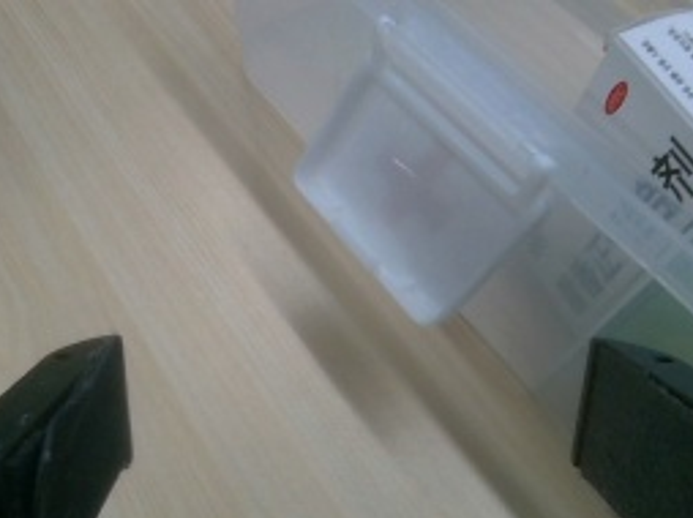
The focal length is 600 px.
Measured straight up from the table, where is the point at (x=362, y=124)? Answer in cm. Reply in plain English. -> Its height is 7.4 centimetres.
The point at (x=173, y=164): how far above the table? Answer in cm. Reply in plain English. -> Its height is 0.0 centimetres.
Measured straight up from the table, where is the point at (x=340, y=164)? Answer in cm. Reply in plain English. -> It's 6.1 centimetres up.
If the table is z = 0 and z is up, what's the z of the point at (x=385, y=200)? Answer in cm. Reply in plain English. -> Its height is 6.3 centimetres.
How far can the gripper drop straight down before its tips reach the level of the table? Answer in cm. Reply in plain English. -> The tips are 9.8 centimetres up.
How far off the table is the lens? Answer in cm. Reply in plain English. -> It's 20.2 centimetres up.
